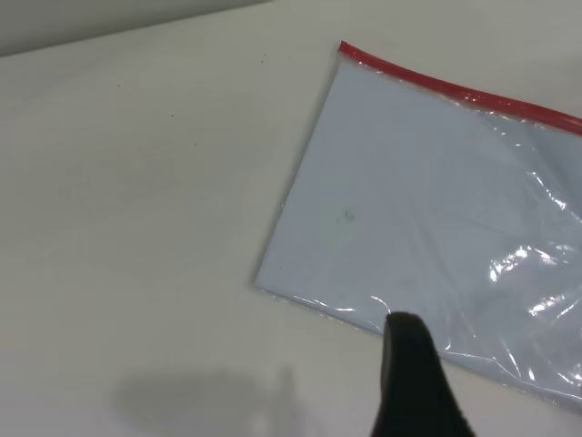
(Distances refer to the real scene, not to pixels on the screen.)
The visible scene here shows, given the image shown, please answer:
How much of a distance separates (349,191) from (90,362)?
238 mm

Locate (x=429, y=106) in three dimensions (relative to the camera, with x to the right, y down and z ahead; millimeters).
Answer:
(118, -105, 497)

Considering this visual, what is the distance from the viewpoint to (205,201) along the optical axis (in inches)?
17.74

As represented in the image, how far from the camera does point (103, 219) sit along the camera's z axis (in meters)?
0.437

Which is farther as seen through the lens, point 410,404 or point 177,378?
point 177,378

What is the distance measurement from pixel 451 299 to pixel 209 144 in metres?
0.235

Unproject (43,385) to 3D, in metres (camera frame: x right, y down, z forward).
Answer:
(-0.178, 0.113, 0.395)

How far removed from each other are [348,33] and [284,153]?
13.7 centimetres

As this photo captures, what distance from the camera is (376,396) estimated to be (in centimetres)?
41.7

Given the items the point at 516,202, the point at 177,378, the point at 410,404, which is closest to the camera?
the point at 410,404

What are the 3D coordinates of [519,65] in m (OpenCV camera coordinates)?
(0.205, -0.147, 0.517)

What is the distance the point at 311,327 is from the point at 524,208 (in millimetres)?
209

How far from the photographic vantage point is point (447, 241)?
46.0 cm

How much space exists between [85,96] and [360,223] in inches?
9.96

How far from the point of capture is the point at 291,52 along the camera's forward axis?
503 millimetres

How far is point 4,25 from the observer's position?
463 millimetres

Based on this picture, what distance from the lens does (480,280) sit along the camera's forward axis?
1.484 ft

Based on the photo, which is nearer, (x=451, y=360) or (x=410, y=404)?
(x=410, y=404)

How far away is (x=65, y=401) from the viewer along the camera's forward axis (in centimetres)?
39.3

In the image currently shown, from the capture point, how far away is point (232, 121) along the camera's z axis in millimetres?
475

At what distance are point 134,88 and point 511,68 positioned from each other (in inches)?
13.31

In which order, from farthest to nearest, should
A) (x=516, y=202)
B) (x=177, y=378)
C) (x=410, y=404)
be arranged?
(x=516, y=202) → (x=177, y=378) → (x=410, y=404)

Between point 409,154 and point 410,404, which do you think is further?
point 409,154
